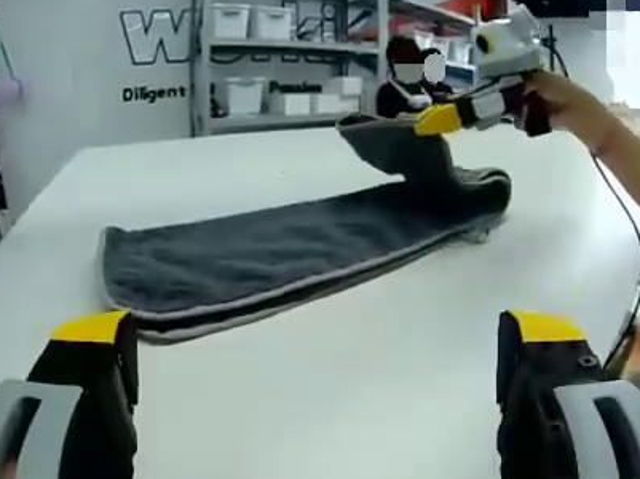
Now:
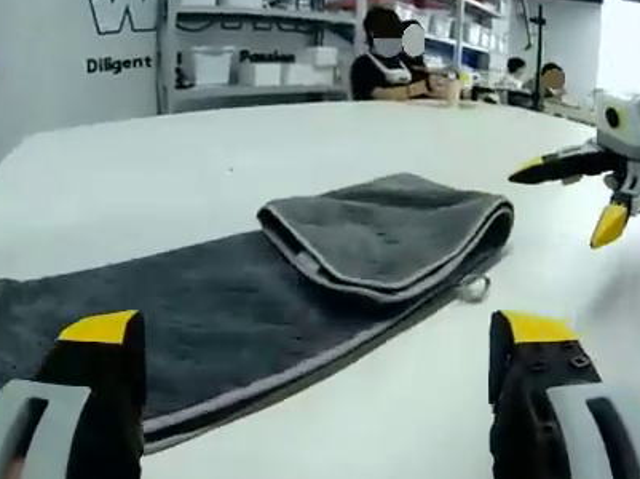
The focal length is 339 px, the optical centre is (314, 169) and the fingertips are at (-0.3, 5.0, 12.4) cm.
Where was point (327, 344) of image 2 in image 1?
[351, 261]
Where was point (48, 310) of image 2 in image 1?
[158, 247]
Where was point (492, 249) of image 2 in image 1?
[494, 214]
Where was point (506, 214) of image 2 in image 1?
[502, 181]
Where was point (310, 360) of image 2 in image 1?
[335, 271]
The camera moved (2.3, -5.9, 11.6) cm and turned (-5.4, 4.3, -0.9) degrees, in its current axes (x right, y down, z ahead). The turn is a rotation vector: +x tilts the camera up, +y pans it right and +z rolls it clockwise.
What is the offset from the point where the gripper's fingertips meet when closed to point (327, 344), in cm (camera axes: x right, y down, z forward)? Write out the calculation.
In image 1: (351, 261)
Lens distortion: too large to triangulate
Depth by eye ≈ 19.3 cm
Right of the camera ≈ 0.8 cm
Down from the camera ≈ 11.0 cm
Offset = (right, down, depth) - fingertips = (0.8, 11.0, 19.3) - (-0.3, 5.0, 12.4) = (1.1, 6.0, 6.9) cm
Is that point where the fingertips would close? no
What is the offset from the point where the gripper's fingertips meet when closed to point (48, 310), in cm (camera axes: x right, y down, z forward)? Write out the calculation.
In image 1: (158, 247)
Lens distortion: too large to triangulate
Depth by eye ≈ 17.0 cm
Right of the camera ≈ -19.0 cm
Down from the camera ≈ 10.1 cm
Offset = (right, down, depth) - fingertips = (-19.0, 10.1, 17.0) - (-0.3, 5.0, 12.4) = (-18.7, 5.1, 4.6) cm
Is that point where the fingertips would close? no
